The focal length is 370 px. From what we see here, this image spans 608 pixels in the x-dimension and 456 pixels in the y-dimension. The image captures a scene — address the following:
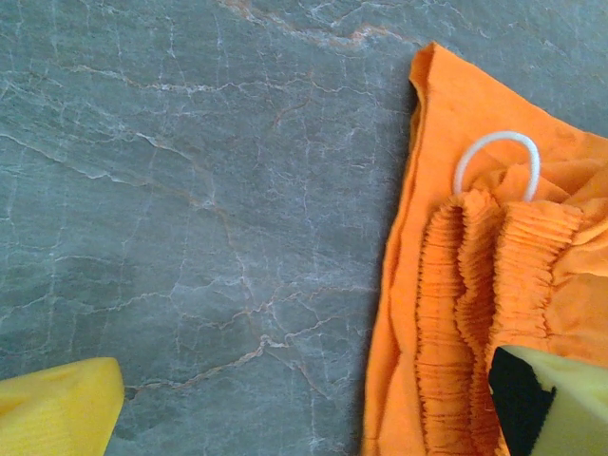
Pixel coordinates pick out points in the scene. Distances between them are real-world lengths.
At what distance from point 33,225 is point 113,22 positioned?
3.52 inches

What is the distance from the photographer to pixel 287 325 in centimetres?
17.3

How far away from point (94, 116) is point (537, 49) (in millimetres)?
351

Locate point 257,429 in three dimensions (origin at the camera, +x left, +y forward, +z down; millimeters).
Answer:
(18, 160, 86)

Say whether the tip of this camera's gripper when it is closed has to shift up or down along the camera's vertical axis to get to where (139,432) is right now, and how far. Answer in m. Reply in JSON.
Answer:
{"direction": "down", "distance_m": 0.041}

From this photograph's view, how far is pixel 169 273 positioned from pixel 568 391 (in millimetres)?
133

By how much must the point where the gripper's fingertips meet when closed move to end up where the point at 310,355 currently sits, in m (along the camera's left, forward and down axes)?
(-0.004, 0.083, 0.025)

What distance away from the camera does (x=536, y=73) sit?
312mm

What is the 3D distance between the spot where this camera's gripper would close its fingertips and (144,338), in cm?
7.9

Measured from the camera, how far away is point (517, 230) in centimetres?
17.9

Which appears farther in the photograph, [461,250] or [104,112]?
[461,250]

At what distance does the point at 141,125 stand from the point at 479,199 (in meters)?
0.165

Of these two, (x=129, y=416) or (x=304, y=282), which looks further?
(x=304, y=282)

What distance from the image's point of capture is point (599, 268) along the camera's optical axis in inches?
7.01

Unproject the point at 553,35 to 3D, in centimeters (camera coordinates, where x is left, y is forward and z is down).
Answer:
(-23.0, 33.6, -17.5)

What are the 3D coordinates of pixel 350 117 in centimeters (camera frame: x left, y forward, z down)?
(-2.8, 20.8, -6.2)

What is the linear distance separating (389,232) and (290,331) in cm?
8.0

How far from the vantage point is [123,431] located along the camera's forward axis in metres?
0.136

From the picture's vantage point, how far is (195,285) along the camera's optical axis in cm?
15.6

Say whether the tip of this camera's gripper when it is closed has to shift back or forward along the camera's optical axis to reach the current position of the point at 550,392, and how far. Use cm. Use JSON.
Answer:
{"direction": "back", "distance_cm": 2.2}

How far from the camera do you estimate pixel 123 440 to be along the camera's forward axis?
13.6 centimetres

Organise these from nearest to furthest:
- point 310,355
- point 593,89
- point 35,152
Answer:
point 35,152 < point 310,355 < point 593,89

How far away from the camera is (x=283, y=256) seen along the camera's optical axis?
177mm

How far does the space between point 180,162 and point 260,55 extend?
0.071 metres

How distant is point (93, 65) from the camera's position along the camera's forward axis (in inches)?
5.84

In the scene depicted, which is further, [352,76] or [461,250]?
[352,76]

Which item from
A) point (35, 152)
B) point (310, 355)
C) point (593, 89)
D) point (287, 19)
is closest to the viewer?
point (35, 152)
